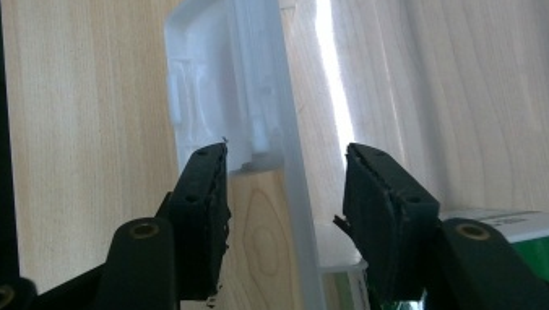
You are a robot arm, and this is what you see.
Is it the spot at pixel 171,15 or the spot at pixel 445,127 that's closer to the camera?
the spot at pixel 171,15

If I'm looking through this camera, how far away is the latch at 211,85?
about 128 millimeters

How far from the camera would you say the spot at pixel 411,297 is?
about 79 millimeters

Estimate how far from the lens the spot at pixel 530,163 is.
about 187 millimeters

Find the depth of the spot at pixel 486,31.
about 195 millimeters

Tell me the distance from the viewpoint to the spot at pixel 502,151.
about 188 millimeters

Estimate how far from the lens the spot at pixel 130,65 is.
about 191 millimeters

